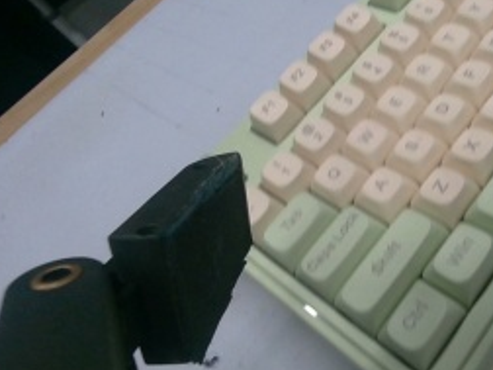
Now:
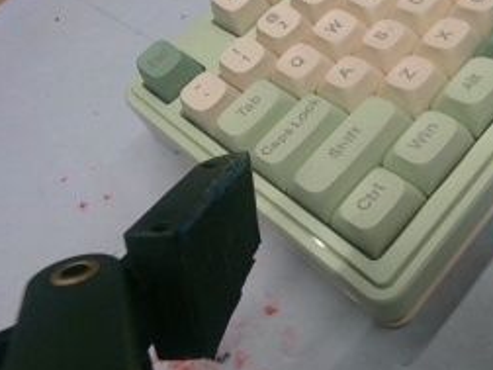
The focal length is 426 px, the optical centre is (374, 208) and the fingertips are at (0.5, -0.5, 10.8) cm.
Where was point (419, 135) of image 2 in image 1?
[456, 250]
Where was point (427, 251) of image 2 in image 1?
[472, 365]
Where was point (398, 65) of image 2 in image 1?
[430, 176]
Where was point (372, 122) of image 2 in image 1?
[411, 237]
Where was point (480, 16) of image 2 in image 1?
out of view
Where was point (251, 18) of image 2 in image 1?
[287, 127]
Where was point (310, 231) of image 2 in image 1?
[358, 346]
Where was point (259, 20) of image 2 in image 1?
[295, 130]
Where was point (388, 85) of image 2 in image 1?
[422, 198]
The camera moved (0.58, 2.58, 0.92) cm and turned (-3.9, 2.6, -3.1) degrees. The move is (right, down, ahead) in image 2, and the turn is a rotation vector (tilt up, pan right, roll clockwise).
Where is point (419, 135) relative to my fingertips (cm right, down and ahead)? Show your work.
In image 1: (456, 250)
Lens distortion: small
Corrected for the turn = (456, 250) rotated by (3.9, -2.6, 3.1) degrees = (434, 224)
Shift in y = 224 - 135 = 89 px
Pixels from centre = 224 - 208 = 16 px
Depth = (focal length · move down - pixels from centre · move ahead) / shift = (426 · 2.58 - 16 · 0.92) / 89 = (1099.08 - 14.72) / 89 = 1084.36 / 89 = 12.2 cm
Right of the camera = (x - centre x) · depth / focal length = (419 - 374) · 12.2 / 426 = 1.3 cm
Down from the camera = (y - centre y) · depth / focal length = (135 - 208) · 12.2 / 426 = -2.1 cm
Offset = (right, down, depth) - fingertips = (1.3, -2.1, 12.2) - (0.5, -0.5, 10.8) = (0.8, -1.6, 1.4) cm
Would the fingertips close on that exact spot? no
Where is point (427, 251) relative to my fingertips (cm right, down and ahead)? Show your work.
In image 1: (472, 365)
Lens distortion: small
Corrected for the turn = (472, 365) rotated by (3.9, -2.6, 3.1) degrees = (442, 336)
Shift in y = 336 - 251 = 85 px
Pixels from centre = 336 - 208 = 128 px
Depth = (focal length · move down - pixels from centre · move ahead) / shift = (426 · 2.58 - 128 · 0.92) / 85 = (1099.08 - 117.76) / 85 = 981.32 / 85 = 11.5 cm
Right of the camera = (x - centre x) · depth / focal length = (427 - 374) · 11.5 / 426 = 1.4 cm
Down from the camera = (y - centre y) · depth / focal length = (251 - 208) · 11.5 / 426 = 1.2 cm
Offset = (right, down, depth) - fingertips = (1.4, 1.2, 11.5) - (0.5, -0.5, 10.8) = (0.9, 1.7, 0.7) cm
Would the fingertips close on that exact spot? no
